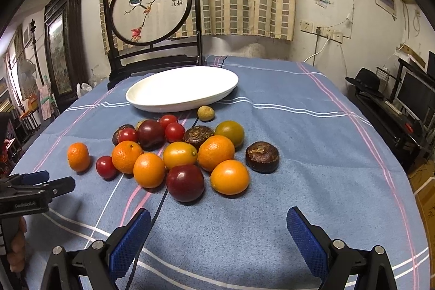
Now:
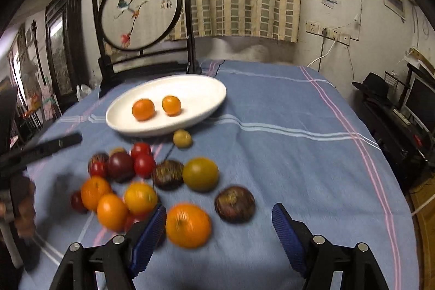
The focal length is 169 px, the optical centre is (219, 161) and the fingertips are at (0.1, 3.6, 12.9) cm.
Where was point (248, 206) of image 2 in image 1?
[274, 155]
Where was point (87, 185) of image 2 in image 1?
[120, 146]
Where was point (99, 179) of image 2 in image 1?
[132, 142]
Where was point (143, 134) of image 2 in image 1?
[167, 109]
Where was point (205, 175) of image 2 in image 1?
[235, 134]
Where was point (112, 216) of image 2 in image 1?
[151, 171]
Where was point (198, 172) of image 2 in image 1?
[229, 131]
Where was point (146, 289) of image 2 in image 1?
[192, 234]
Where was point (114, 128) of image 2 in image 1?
[136, 105]
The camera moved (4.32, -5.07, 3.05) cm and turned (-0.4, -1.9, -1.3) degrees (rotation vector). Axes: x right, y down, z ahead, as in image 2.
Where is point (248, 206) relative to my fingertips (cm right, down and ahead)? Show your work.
Same point in image 1: (274, 155)
Lens distortion: small
With the camera's turn undone = (274, 155) rotated by (0.4, 1.9, 1.3) degrees = (280, 155)
Disparity in y = 155 - 206 = -51 px
Pixels from centre = 155 - 161 = -6 px
Depth = (focal length * move down - pixels from centre * move ahead) / disparity = (169 * (-5.07) - (-6) * 3.05) / (-51) = (-856.83 - (-18.3)) / (-51) = -838.53 / (-51) = 16.4 cm
Right of the camera = (x - centre x) * depth / focal length = (248 - 219) * 16.4 / 169 = 2.8 cm
Down from the camera = (y - centre y) * depth / focal length = (206 - 161) * 16.4 / 169 = 4.4 cm
From the fingertips = (right, down, depth) - fingertips = (2.8, 4.4, 16.4) - (0.1, 3.6, 12.9) = (2.7, 0.8, 3.5) cm
Would the fingertips close on that exact spot? no
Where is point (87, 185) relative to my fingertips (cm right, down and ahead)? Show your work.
Same point in image 1: (120, 146)
Lens distortion: too large to triangulate
Depth by eye: about 15.7 cm
Right of the camera: about -16.0 cm
Down from the camera: about 2.9 cm
From the fingertips = (right, down, depth) - fingertips = (-16.0, 2.9, 15.7) - (0.1, 3.6, 12.9) = (-16.1, -0.7, 2.8) cm
Would the fingertips close on that exact spot? no
